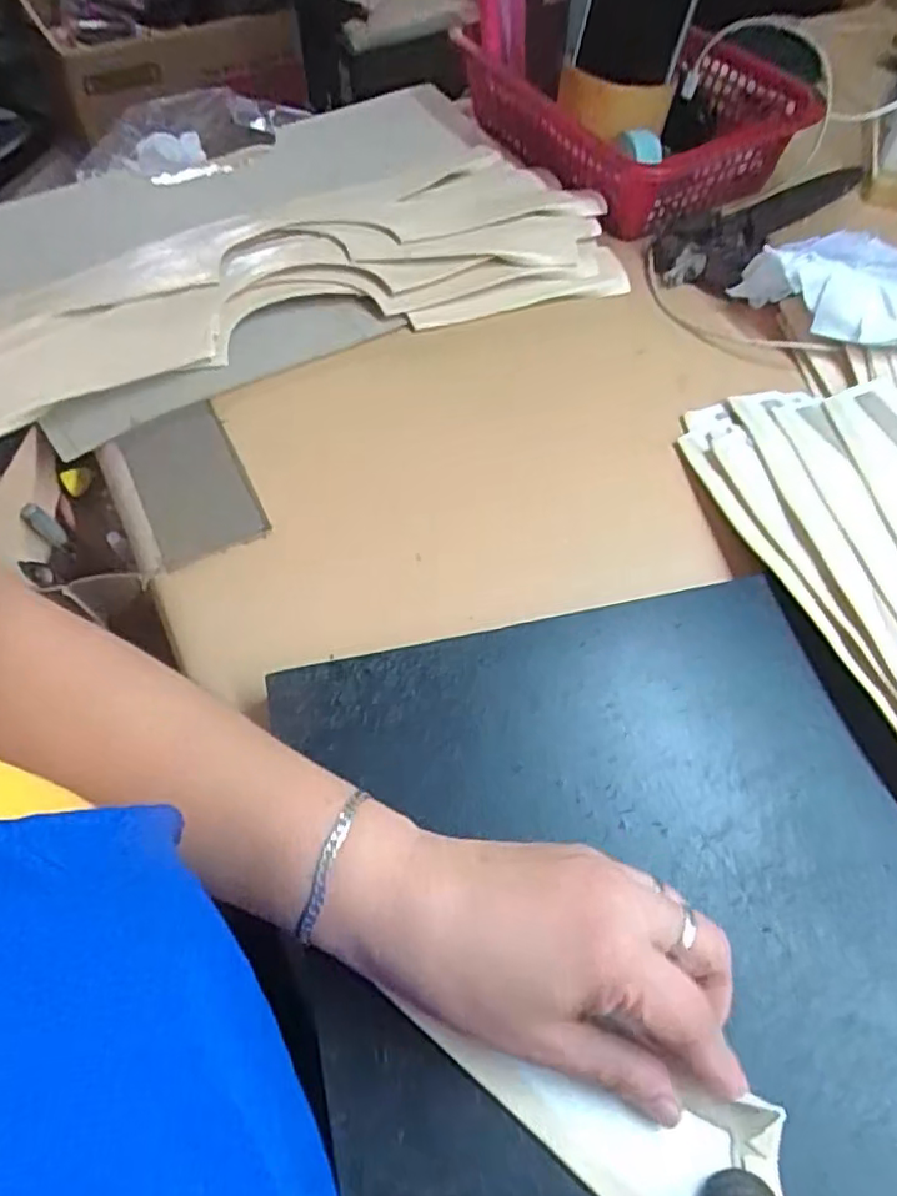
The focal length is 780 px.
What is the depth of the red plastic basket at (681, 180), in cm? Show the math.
Opposite edges: (472, 107), (822, 116)
Physical size ≈ 28.5 cm
Size in the image = sqrt((822 - 472)^2 + (116 - 107)^2) = 350 px
Distance = focal length * physical size / size in the image = 780 * 28.5 / 350 = 63.5 cm
